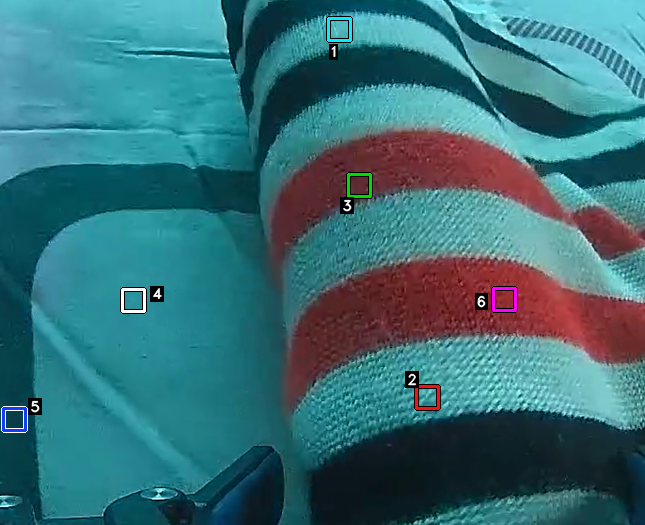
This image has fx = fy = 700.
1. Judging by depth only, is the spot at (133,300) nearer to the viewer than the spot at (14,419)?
No
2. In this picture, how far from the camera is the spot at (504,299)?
13.5 centimeters
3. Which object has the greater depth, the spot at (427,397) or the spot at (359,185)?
The spot at (359,185)
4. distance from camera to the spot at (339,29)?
19.8 centimeters
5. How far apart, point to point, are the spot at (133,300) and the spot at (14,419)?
5.2 centimeters
